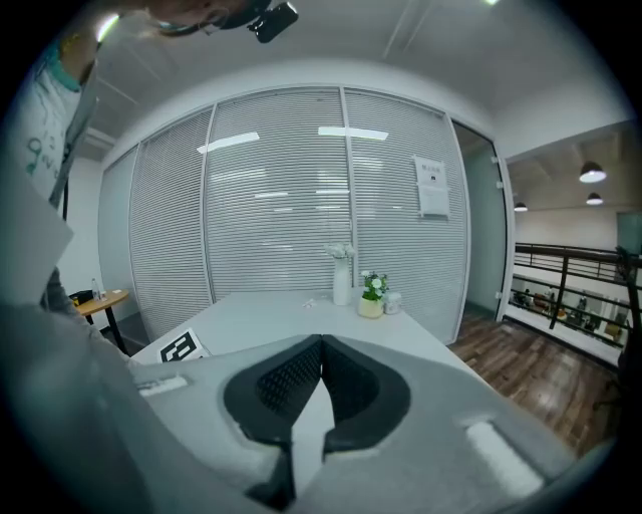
In the comparison between the surface at <256, 222> and the surface at <273, 317>, the closer to the camera is the surface at <273, 317>.
The estimated distance from the surface at <304, 261> to the surface at <329, 236> is 24 cm.
In this image, the depth of the surface at <432, 278> is roughly 110 cm.
From where the picture was taken, the surface at <304, 261> is about 104 cm away.
From where the picture was taken, the surface at <246, 203> is about 97 cm away.
The surface at <430, 336> sits 40 cm from the camera.
